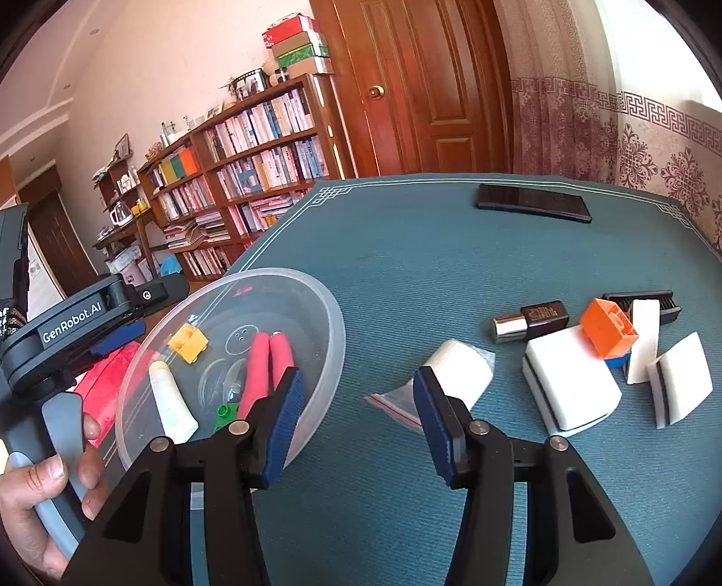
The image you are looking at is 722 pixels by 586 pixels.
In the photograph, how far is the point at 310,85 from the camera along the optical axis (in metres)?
0.899

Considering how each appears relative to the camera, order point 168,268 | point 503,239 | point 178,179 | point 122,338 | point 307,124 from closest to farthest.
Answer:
point 122,338, point 503,239, point 307,124, point 178,179, point 168,268

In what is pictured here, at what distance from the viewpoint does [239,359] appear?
8.52 inches

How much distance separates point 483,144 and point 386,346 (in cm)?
120.2

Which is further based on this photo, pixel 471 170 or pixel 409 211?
pixel 471 170

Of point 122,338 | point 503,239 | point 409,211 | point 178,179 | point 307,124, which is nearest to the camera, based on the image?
point 122,338

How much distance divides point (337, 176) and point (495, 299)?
44.16 inches

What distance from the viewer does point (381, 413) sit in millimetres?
161

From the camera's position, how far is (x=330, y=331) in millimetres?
175

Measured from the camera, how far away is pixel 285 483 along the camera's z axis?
0.439 ft

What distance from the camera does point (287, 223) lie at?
0.426 m

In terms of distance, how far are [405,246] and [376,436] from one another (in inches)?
7.94

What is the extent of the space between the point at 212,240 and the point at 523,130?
182.6 cm

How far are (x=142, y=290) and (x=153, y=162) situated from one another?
2.039m

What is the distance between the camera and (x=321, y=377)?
14.7 centimetres

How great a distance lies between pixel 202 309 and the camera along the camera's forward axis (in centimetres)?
25.8

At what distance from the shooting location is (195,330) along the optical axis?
9.06 inches

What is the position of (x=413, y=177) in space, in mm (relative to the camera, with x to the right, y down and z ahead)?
(92, -202, 456)

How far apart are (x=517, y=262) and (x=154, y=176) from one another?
229.0cm

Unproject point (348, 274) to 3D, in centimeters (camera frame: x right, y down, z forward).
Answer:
(-1.2, -1.8, 27.9)

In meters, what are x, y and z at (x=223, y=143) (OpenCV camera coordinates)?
(-0.746, -0.826, 1.243)

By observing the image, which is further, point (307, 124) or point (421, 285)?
point (307, 124)

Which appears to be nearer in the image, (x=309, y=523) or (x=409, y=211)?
(x=309, y=523)
